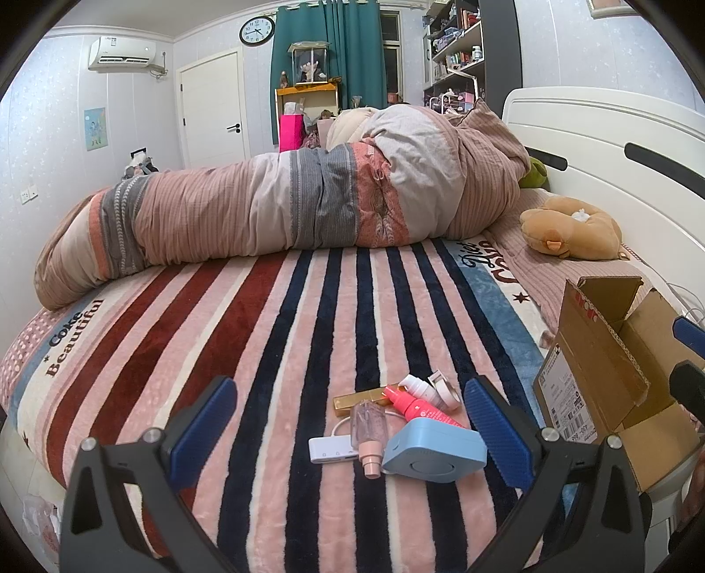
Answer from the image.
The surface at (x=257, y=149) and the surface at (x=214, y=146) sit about 0.574 m from each other.
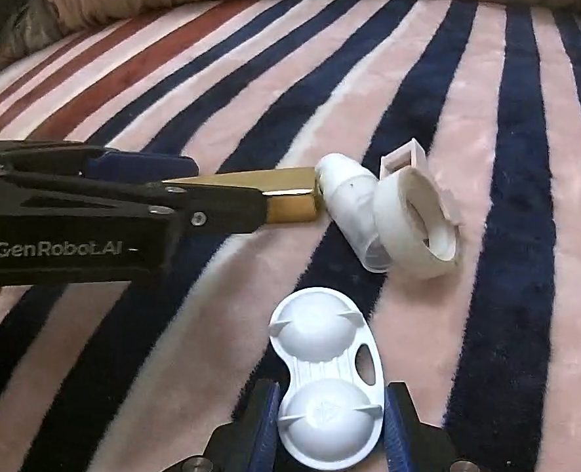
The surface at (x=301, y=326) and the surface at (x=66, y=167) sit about 0.127 m from each other.
